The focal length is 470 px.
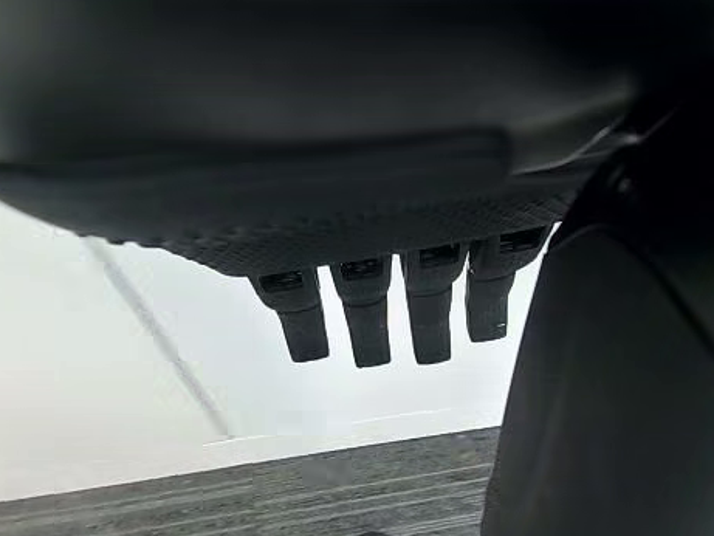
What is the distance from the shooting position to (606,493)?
6.3 cm

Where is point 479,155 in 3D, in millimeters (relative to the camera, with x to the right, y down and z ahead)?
(16, -15, 61)

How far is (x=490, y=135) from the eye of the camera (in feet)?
0.194

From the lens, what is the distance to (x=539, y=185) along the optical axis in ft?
0.224

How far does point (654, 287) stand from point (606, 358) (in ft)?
0.041

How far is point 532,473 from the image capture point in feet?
0.252

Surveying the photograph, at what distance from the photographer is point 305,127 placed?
0.059 meters

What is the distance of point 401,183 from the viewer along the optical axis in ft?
0.214

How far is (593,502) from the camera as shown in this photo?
0.066m

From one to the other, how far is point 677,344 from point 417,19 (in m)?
0.045

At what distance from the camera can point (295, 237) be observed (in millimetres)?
77

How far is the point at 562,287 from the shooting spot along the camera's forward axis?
65 millimetres

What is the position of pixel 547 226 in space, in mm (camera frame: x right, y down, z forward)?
(33, -7, 80)

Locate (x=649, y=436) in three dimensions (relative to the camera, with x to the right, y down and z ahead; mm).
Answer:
(35, 20, 56)
